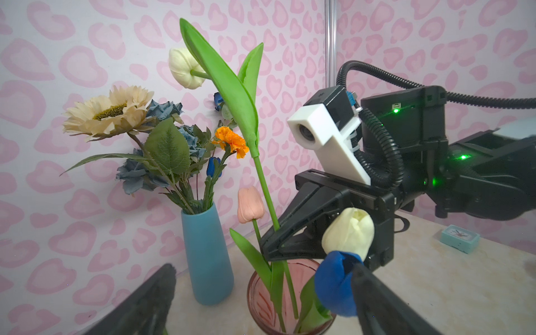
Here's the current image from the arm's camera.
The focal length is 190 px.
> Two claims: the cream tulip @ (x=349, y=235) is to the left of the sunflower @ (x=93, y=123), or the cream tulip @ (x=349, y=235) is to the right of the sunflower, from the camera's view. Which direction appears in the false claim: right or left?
Left.
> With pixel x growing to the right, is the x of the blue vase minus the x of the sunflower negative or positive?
Positive.
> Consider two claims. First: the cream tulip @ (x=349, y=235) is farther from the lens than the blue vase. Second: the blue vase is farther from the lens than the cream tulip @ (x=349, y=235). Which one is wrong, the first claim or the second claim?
The first claim.
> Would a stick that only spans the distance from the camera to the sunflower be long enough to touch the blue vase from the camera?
No.
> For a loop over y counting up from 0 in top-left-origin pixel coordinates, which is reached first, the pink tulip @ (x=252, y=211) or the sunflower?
The sunflower.
